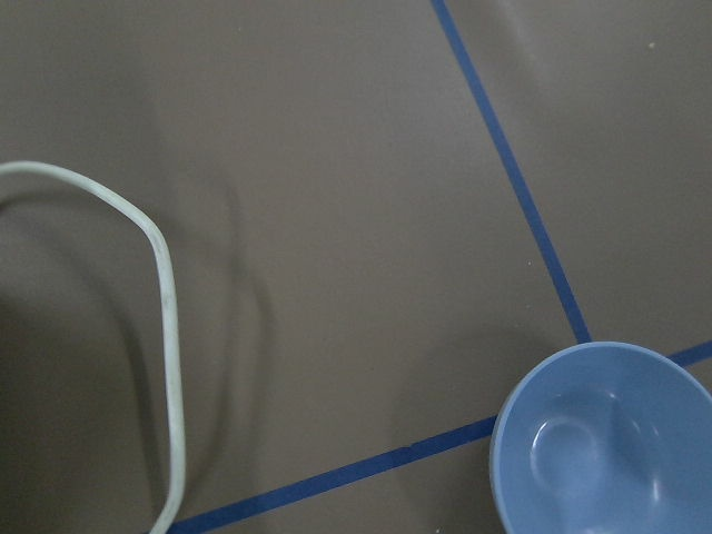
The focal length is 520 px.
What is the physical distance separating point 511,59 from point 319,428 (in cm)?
30.4

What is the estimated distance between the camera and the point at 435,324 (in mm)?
335

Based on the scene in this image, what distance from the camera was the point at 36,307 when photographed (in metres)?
0.321

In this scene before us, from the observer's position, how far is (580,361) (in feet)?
0.982

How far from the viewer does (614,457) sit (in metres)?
0.315

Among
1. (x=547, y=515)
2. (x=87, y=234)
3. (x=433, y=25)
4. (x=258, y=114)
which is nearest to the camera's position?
(x=547, y=515)

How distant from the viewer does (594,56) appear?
0.400 metres

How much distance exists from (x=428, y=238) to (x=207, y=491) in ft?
0.684

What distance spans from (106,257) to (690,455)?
1.227 ft

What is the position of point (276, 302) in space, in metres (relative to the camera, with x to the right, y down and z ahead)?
(-0.051, 0.021, 0.332)

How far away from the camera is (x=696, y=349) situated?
1.126 feet

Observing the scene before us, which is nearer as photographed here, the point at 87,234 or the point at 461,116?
the point at 87,234

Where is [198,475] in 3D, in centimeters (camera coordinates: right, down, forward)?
(-9.2, 12.1, 30.2)

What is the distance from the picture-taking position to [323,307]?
0.333m

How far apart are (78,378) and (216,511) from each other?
11.5 centimetres

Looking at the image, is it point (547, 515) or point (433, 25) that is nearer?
point (547, 515)

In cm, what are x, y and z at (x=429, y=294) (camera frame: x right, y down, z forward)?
(4.9, 1.7, 34.0)

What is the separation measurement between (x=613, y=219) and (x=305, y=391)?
0.799ft

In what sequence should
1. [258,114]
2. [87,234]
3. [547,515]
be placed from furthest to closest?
[258,114]
[87,234]
[547,515]

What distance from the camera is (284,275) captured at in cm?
33.7

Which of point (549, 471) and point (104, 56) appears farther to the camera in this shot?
point (104, 56)

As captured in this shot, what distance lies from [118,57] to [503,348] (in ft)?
1.112

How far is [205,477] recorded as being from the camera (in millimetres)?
302
